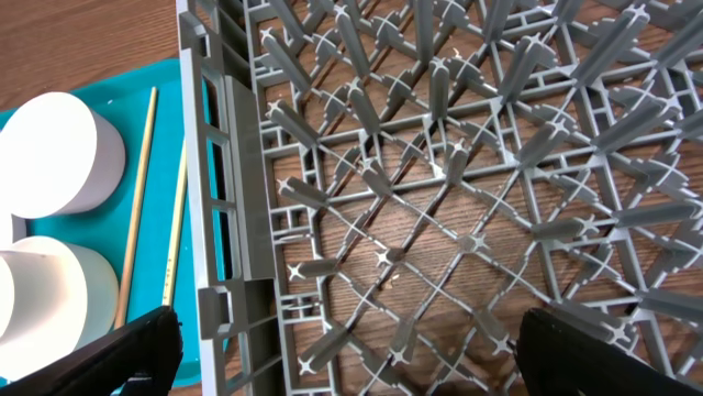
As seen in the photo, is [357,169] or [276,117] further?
[357,169]

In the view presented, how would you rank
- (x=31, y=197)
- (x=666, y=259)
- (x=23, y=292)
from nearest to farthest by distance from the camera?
1. (x=666, y=259)
2. (x=23, y=292)
3. (x=31, y=197)

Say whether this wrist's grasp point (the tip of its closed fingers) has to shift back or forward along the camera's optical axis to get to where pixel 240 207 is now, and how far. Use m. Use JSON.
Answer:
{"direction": "forward", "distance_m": 0.167}

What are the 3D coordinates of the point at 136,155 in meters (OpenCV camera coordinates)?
(-0.215, -0.041, 0.359)

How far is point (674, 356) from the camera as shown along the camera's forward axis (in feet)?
0.751

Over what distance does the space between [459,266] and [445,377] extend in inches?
3.14

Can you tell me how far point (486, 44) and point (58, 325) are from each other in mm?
406

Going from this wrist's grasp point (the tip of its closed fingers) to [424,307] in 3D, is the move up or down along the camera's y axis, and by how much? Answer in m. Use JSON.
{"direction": "down", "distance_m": 0.049}

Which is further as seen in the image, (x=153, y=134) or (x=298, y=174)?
(x=153, y=134)

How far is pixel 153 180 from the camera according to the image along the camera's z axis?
1.148ft

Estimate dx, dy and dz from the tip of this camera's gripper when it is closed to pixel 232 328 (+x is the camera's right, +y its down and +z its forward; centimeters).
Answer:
(-7.4, 4.9, 13.1)

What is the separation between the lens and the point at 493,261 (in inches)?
10.09

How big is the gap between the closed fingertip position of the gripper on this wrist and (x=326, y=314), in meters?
0.196

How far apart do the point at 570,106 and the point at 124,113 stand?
41.9cm

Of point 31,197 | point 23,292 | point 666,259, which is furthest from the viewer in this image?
point 31,197

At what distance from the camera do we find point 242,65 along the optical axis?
0.318 metres

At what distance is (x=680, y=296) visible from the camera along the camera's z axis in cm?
20.0

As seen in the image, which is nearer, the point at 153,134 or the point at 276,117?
the point at 276,117

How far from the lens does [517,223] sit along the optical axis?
0.261 m

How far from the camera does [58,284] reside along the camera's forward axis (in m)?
0.282

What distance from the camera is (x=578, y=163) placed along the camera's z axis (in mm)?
260

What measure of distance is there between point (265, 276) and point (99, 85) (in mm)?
284

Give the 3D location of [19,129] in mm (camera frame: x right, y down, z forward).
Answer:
(-319, -65, 343)

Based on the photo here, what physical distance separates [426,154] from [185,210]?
8.96 inches

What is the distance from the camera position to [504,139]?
0.276 meters

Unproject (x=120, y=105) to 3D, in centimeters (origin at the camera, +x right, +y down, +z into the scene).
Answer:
(-24.3, -9.8, 37.7)

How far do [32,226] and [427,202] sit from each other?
410 mm
